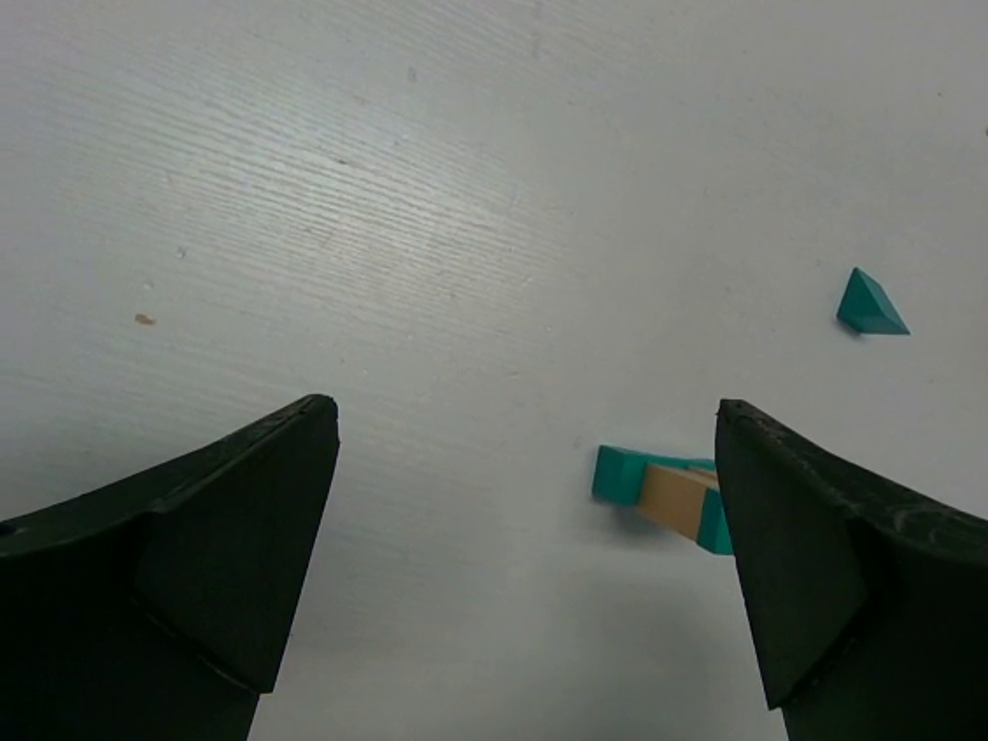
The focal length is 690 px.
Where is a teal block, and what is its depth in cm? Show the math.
Position in the image: (866, 310)
Edge pixels: (844, 292), (907, 333)
Apparent span = √((907 - 844)² + (333 - 292)²) = 75 px
Actual span ≈ 4.3 cm
Depth = focal length · actual span / apparent span = 690 · 4.3 / 75 = 39.6 cm
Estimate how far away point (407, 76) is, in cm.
30.8
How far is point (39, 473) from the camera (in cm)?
25.4
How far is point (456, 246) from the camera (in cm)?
31.9
